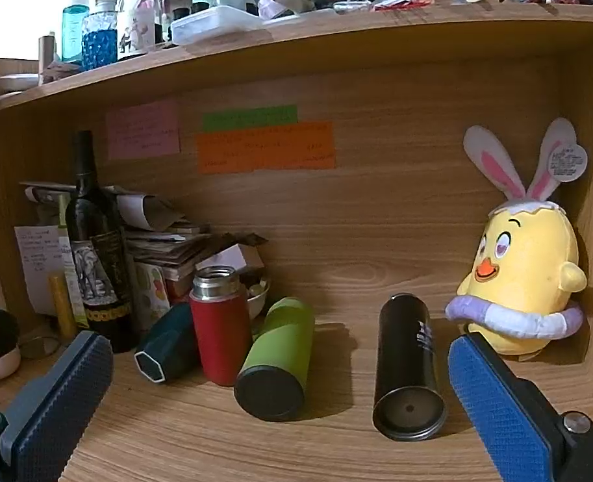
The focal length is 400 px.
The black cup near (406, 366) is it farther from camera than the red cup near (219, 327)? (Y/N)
N
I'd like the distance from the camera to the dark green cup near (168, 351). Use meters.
0.418 m
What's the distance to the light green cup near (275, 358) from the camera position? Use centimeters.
36.6 cm
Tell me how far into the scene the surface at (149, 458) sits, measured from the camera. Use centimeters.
30.9 cm
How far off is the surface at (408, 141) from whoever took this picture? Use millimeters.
513 mm
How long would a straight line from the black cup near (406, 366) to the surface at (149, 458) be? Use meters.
0.248 m
